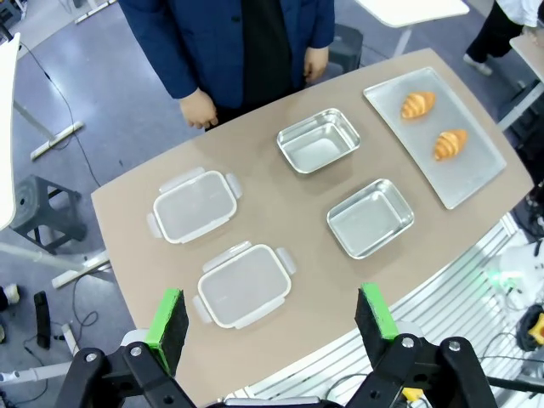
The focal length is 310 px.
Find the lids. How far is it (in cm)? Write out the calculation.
Location: (244, 285)
Edge pixels: (197, 310), (290, 258)
Size in the image = √((290 − 197)² + (310 − 258)²) = 107 px
Actual size ≈ 23.8 cm
Distance from the camera = focal length × actual size / size in the image = 310 × 23.8 / 107 = 69.0 cm
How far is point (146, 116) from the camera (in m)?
1.848
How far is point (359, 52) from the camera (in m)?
1.496
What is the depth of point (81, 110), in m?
1.883
